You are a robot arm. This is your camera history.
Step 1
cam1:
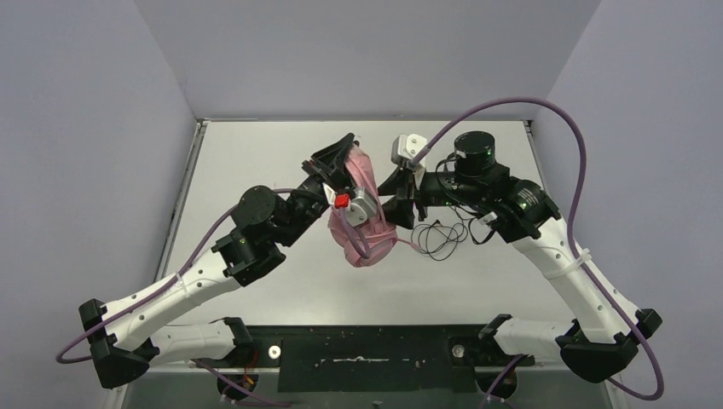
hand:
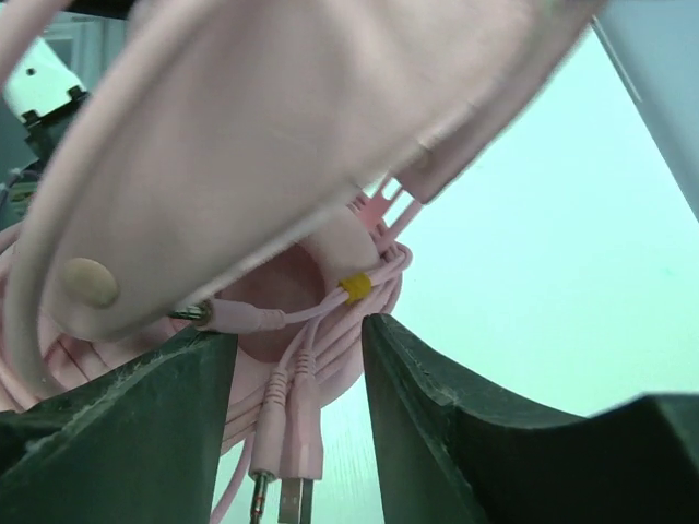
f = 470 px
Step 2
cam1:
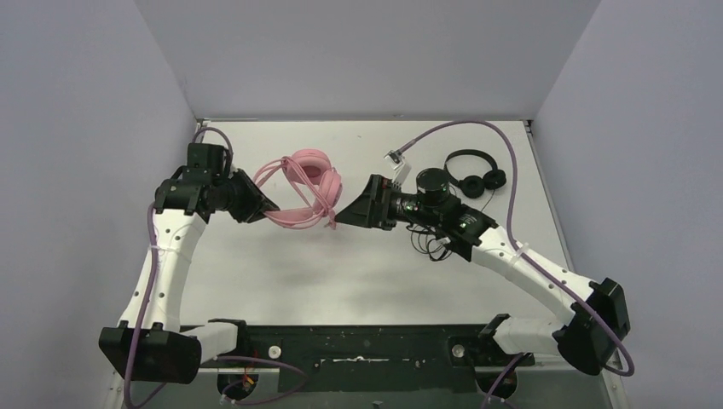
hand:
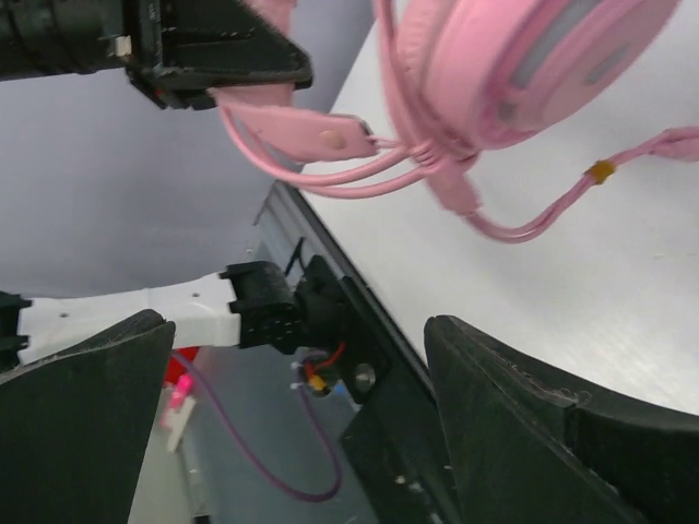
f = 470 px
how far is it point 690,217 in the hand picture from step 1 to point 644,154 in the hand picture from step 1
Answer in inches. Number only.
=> 4.1
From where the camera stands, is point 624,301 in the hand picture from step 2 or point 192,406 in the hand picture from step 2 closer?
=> point 624,301 in the hand picture from step 2
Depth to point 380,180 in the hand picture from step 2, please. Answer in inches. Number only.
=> 21.1
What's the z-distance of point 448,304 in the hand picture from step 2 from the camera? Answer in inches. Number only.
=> 17.8
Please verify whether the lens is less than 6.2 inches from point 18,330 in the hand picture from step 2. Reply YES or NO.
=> NO
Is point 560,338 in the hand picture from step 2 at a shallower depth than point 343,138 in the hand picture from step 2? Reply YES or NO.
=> NO
